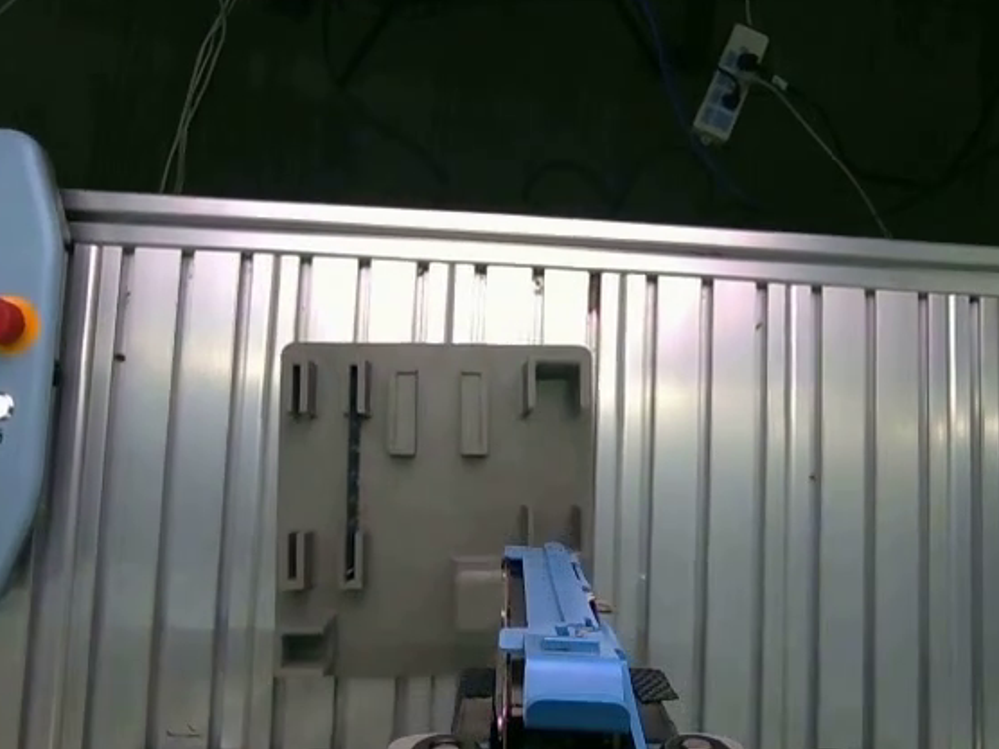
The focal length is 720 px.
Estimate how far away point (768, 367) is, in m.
0.501
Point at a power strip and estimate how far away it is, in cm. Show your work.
Location: (717, 117)
Edge pixels: (705, 143), (753, 30)
Apparent size = √((753 − 705)² + (143 − 30)²) = 123 px
Physical size ≈ 24.4 cm
Distance from the camera = focal length × physical size / apparent size = 720 × 24.4 / 123 = 142.8 cm
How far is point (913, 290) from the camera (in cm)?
50.7
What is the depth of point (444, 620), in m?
0.466
